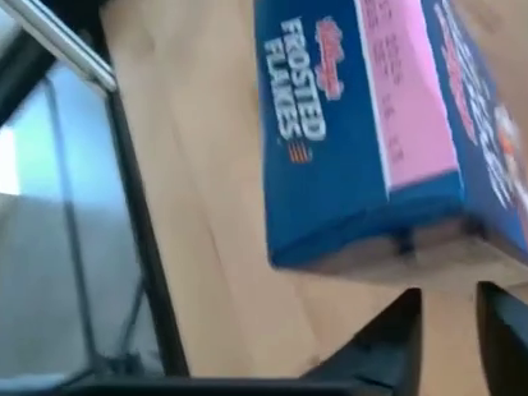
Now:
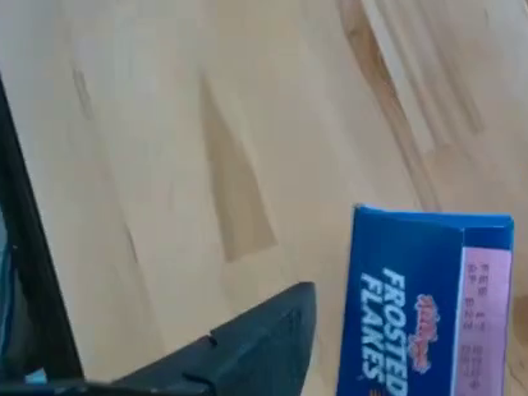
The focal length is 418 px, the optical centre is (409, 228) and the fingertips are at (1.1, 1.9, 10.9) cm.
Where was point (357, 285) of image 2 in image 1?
[263, 57]
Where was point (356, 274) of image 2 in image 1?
[261, 48]
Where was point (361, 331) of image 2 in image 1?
[272, 95]
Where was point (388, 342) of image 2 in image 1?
[296, 89]
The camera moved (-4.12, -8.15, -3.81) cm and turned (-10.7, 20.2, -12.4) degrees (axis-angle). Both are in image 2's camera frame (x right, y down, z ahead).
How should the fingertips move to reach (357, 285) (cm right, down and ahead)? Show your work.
Match in image 1: (263, 57)
Lens distortion: small
With the camera's turn undone = (263, 57) rotated by (10.7, -20.2, 12.4) degrees = (102, -153)
Disparity in y = -153 - 285 = -438 px
Pixels from centre = -153 - 228 = -381 px
Depth = (focal length · move down - pixels from centre · move ahead) / disparity = (418 · (-8.15) - (-381) · (-3.81)) / (-438) = (-3406.7 - 1451.61) / (-438) = -4858.31 / (-438) = 11.1 cm
Right of the camera = (x - centre x) · depth / focal length = (357 - 409) · 11.1 / 418 = -1.4 cm
Down from the camera = (y - centre y) · depth / focal length = (285 - 228) · 11.1 / 418 = 1.5 cm
From the fingertips = (right, down, depth) - fingertips = (-1.4, 1.5, 11.1) - (1.1, 1.9, 10.9) = (-2.5, -0.4, 0.2) cm
Between the fingers? maybe
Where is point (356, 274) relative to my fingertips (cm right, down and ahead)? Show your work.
Match in image 1: (261, 48)
Lens distortion: small
With the camera's turn undone = (261, 48) rotated by (10.7, -20.2, 12.4) degrees = (100, -168)
Disparity in y = -168 - 274 = -442 px
Pixels from centre = -168 - 228 = -396 px
Depth = (focal length · move down - pixels from centre · move ahead) / disparity = (418 · (-8.15) - (-396) · (-3.81)) / (-442) = (-3406.7 - 1508.76) / (-442) = -4915.46 / (-442) = 11.1 cm
Right of the camera = (x - centre x) · depth / focal length = (356 - 409) · 11.1 / 418 = -1.4 cm
Down from the camera = (y - centre y) · depth / focal length = (274 - 228) · 11.1 / 418 = 1.2 cm
From the fingertips = (right, down, depth) - fingertips = (-1.4, 1.2, 11.1) - (1.1, 1.9, 10.9) = (-2.5, -0.7, 0.2) cm
Between the fingers? maybe
